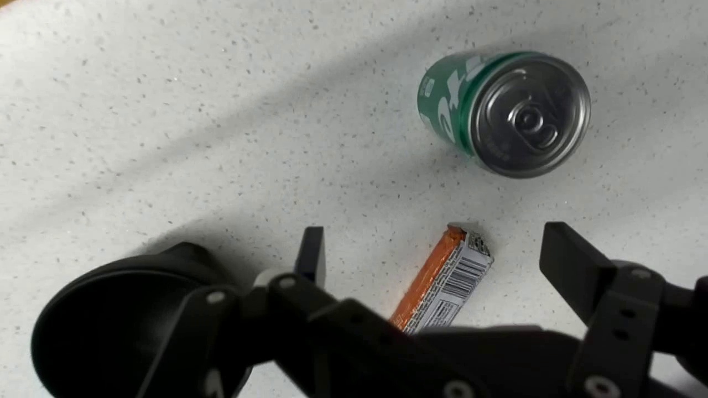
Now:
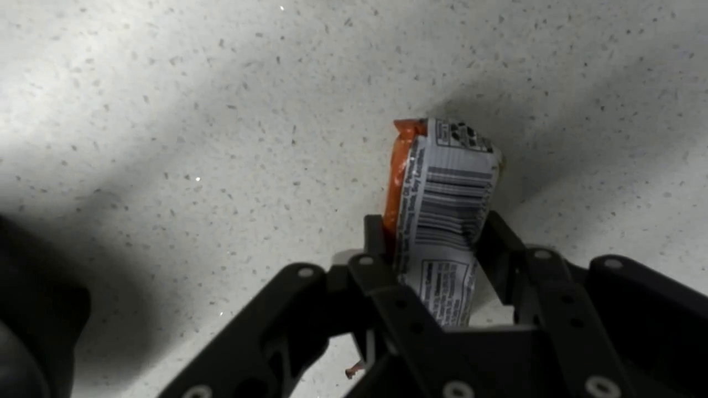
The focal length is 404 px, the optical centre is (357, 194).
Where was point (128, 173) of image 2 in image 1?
[291, 239]
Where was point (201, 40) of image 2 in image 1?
[362, 178]
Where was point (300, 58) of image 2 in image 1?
[410, 198]
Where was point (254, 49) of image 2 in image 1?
[388, 188]
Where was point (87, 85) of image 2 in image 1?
[290, 189]
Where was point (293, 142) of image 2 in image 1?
[390, 240]
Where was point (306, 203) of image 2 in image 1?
[385, 274]
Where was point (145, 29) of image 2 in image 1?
[334, 168]
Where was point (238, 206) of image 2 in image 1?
[345, 269]
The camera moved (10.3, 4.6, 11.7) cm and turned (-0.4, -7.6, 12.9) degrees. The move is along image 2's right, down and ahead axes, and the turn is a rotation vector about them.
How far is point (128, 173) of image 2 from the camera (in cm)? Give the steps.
Match in image 1: (291, 239)
Lens distortion: small
Without the rotation = (291, 239) rotated by (0.4, 7.6, -12.9) degrees = (356, 243)
Parallax in x = 356 − 128 = 228 px
Pixels from centre = 356 − 357 = -1 px
Depth = (focal length × move right − pixels from centre × move ahead) ÷ parallax = (404 × 10.3 − (-1) × 11.7) ÷ 228 = (4161.2 − (-11.7)) ÷ 228 = 4172.9 ÷ 228 = 18.3 cm
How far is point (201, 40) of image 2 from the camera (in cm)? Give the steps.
Match in image 1: (362, 178)
Lens distortion: small
Without the rotation = (362, 178) rotated by (0.4, 7.6, -12.9) degrees = (411, 168)
Parallax in x = 411 − 201 = 210 px
Pixels from centre = 411 − 357 = 54 px
Depth = (focal length × move right − pixels from centre × move ahead) ÷ parallax = (404 × 10.3 − 54 × 11.7) ÷ 210 = (4161.2 − 631.8) ÷ 210 = 3529.4 ÷ 210 = 16.8 cm
